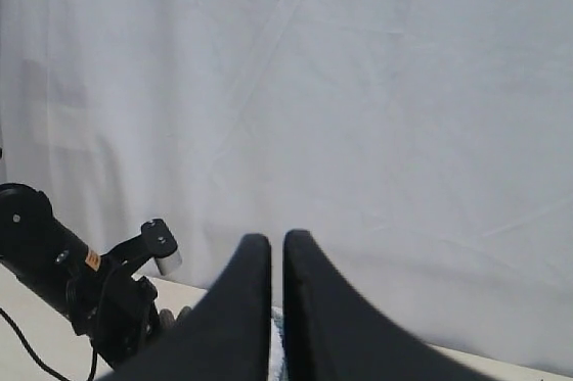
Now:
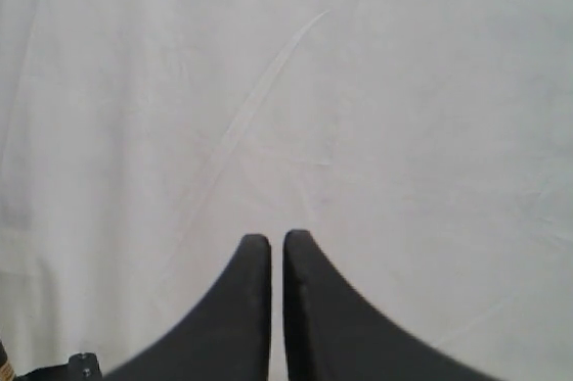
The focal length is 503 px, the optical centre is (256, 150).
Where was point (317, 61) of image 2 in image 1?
out of view
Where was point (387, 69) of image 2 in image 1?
out of view
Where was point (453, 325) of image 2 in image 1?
[532, 207]
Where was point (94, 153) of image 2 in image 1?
[140, 26]
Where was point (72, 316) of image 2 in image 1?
[135, 189]
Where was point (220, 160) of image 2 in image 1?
[276, 31]
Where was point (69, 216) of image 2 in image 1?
[121, 93]
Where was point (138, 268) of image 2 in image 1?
[195, 145]
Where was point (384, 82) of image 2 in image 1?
out of view
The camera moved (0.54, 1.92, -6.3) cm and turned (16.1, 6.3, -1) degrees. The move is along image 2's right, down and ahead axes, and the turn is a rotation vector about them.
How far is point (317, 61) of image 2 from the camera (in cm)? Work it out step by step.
In image 1: out of view, so can't triangulate
Estimated depth: about 76.0 cm
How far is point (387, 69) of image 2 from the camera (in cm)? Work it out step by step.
In image 1: out of view, so can't triangulate
Estimated depth: about 73.8 cm
